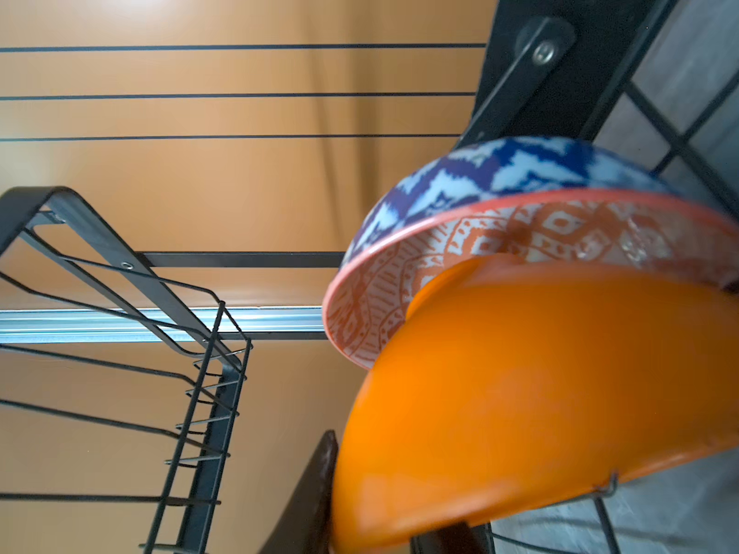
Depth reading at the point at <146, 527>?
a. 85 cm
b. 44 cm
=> b
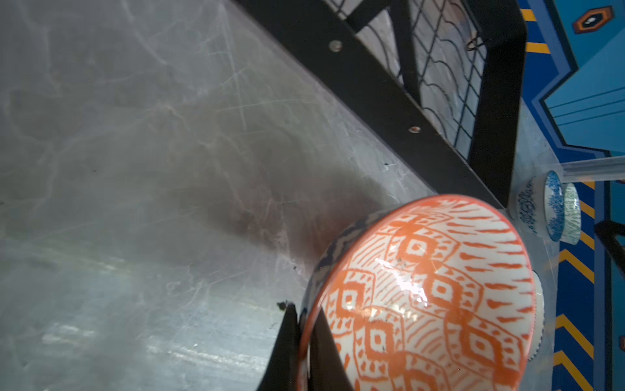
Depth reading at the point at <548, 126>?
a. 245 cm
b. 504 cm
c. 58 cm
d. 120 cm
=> c
